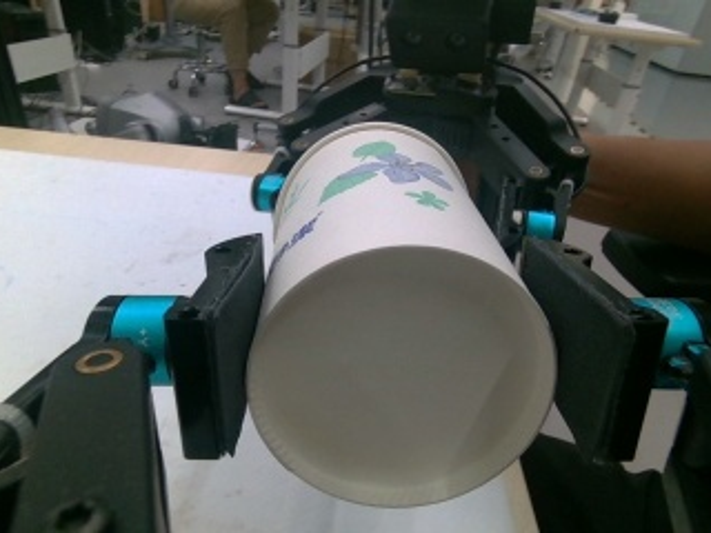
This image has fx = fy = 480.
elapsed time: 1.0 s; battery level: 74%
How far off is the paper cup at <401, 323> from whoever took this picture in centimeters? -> 8.0
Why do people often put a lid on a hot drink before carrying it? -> A lid helps stop the drink from spilling and keeps it warm for longer.
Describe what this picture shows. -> A white paper cup with a blue and green flower design is held between black gripper jaws over a white table in a workroom.
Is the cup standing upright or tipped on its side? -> The cup is tipped on its side.
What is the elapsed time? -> 1.0 s
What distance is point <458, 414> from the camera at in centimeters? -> 8.5
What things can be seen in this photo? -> Paper cup, black grippers, white tabletop, person's arm, office chair base
